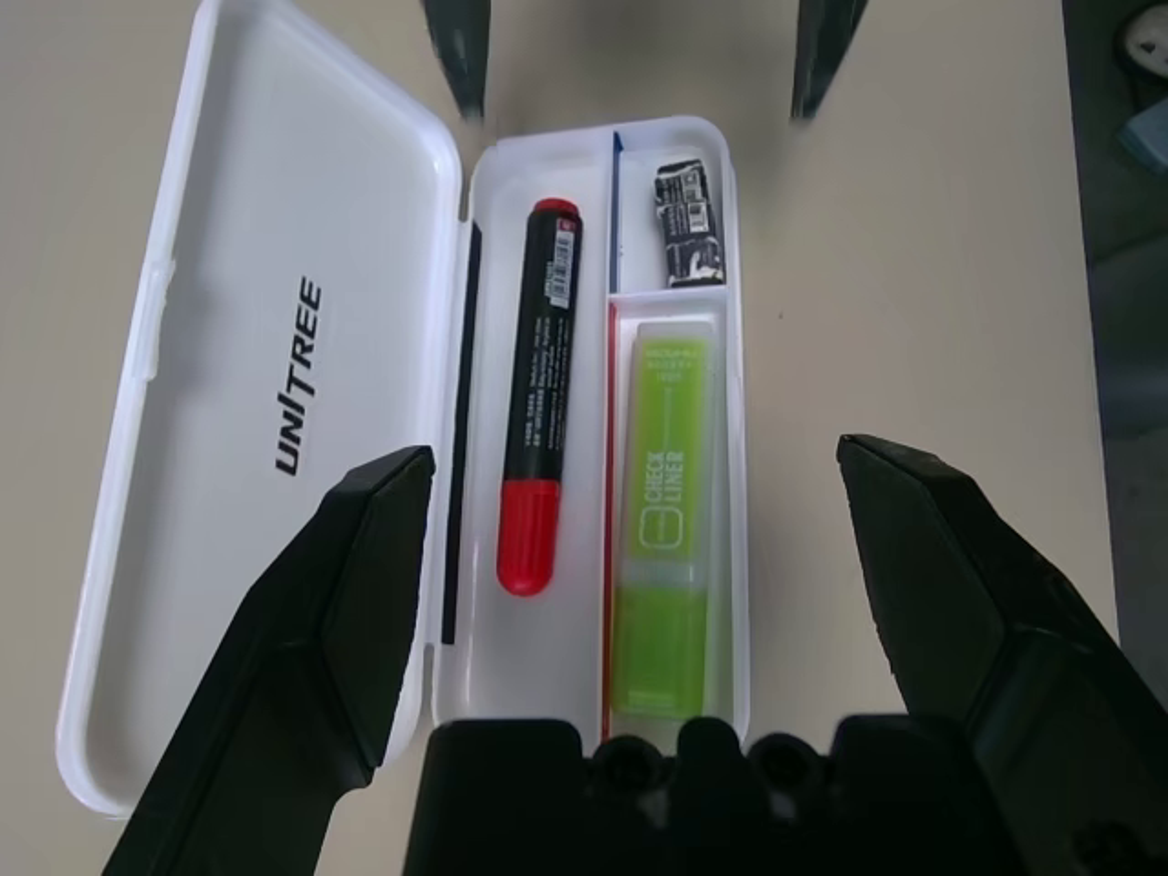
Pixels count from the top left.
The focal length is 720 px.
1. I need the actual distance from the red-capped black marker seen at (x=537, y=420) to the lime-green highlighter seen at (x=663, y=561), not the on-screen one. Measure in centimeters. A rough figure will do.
6 centimeters
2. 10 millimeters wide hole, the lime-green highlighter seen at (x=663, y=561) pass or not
no
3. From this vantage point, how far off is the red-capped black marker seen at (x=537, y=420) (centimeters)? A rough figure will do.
21 centimeters
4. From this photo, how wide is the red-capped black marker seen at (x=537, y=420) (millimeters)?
17 millimeters
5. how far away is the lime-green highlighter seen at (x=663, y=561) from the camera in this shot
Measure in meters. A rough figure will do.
0.20 meters
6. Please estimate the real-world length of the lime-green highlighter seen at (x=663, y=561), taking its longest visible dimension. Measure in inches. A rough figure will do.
4 inches
